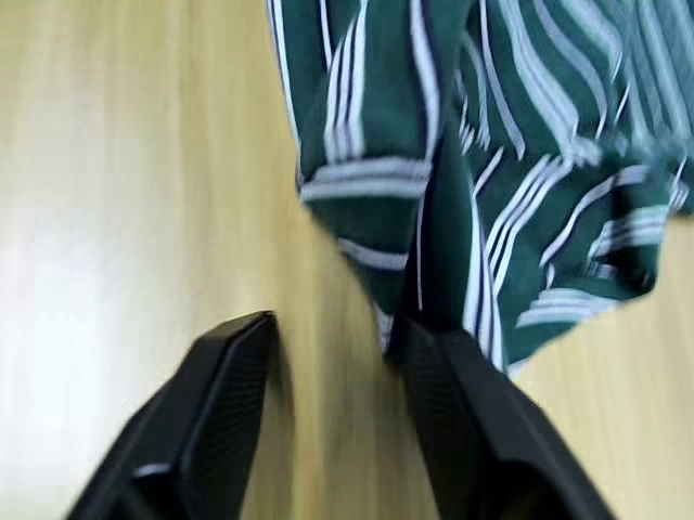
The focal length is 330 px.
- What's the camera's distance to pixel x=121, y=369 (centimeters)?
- Estimated at 8.9 centimetres.
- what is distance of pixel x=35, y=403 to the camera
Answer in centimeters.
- 8.0 centimetres or so.
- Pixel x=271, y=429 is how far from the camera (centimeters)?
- Approximately 9.6 centimetres.
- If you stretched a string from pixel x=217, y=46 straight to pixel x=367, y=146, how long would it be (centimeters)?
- Estimated: 7.5 centimetres.
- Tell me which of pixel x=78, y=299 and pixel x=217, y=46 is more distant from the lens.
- It would be pixel x=217, y=46.
